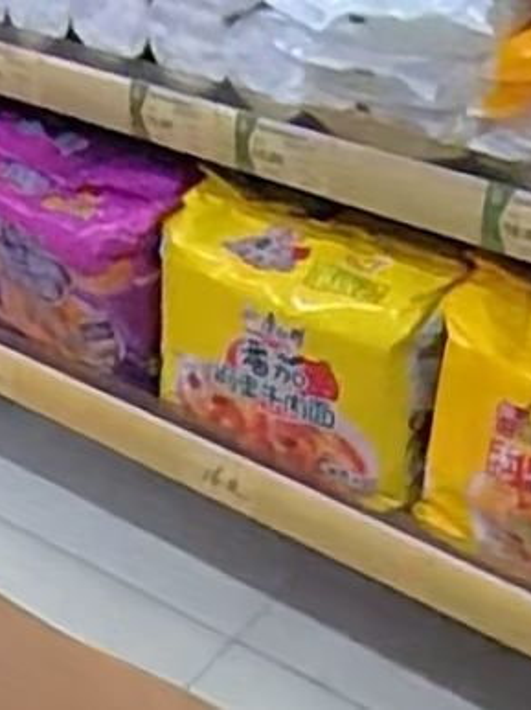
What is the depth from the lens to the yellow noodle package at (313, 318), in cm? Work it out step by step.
Opposite edges: (162, 290), (437, 380)
True size across the line of sight ≈ 19.1 cm
Size in pixels = √((437 − 162)² + (380 − 290)²) = 289 px
Focal length ≈ 1280 px
Depth = focal length × true size ÷ size in pixels = 1280 × 19.1 ÷ 289 = 84.6 cm
